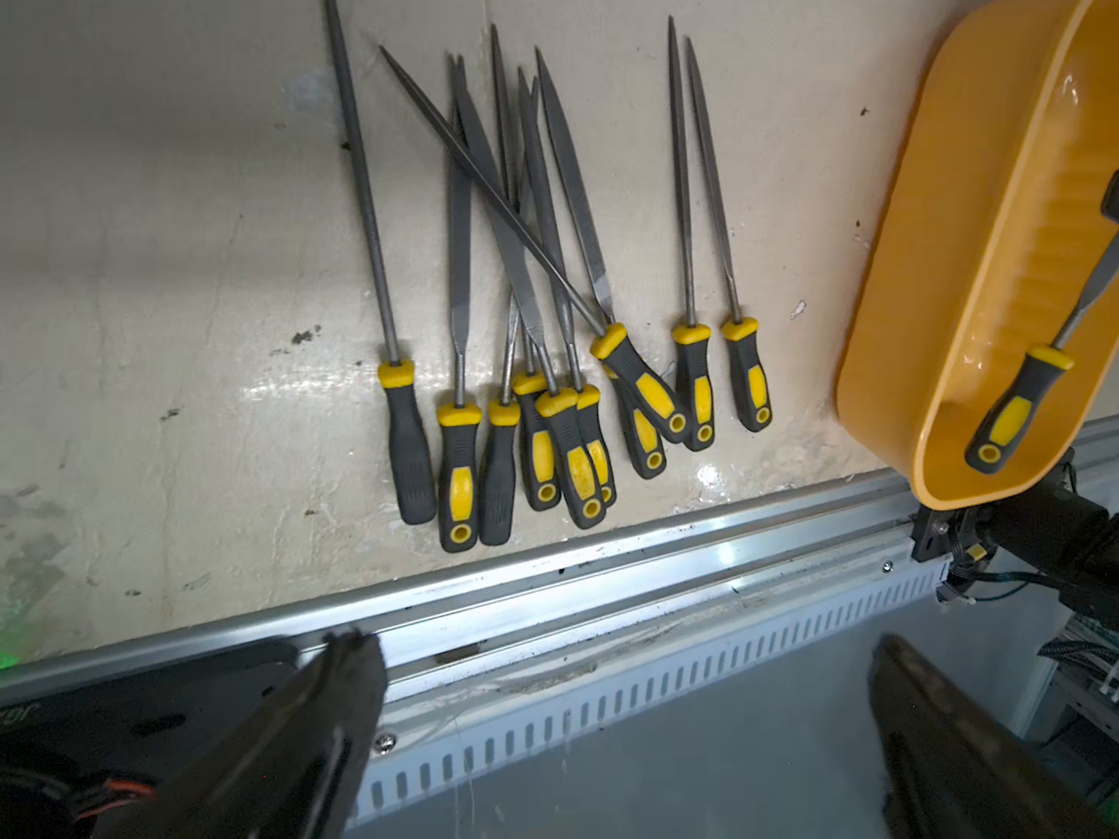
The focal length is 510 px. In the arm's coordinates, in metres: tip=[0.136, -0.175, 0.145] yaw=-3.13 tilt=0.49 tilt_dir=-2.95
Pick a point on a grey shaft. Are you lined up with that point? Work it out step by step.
Grey shaft: at (332, 10)
Where the gripper would land: (473, 390)
Offset right in the picture ≈ -0.027 m
Offset up in the picture ≈ 0.118 m
Picture right, in the arm's axes = (cos(yaw), sin(yaw)) = (cos(-3.13), sin(-3.13)) = (-1.000, -0.012)
Picture up, in the arm's axes = (-sin(yaw), cos(yaw)) = (0.012, -1.000)
Move = offset right × picture right + offset up × picture up = -0.027 × (-1.000, -0.012) + 0.118 × (0.012, -1.000) = (0.028, -0.118) m
Target = tip + move = (0.136, -0.175) + (0.028, -0.118) = (0.164, -0.293) m
Distance to move = √(0.028² + (-0.118)²) = 0.121 m
Lined up (within 0.02 m)? 0.121 ≥ 0.02, so no
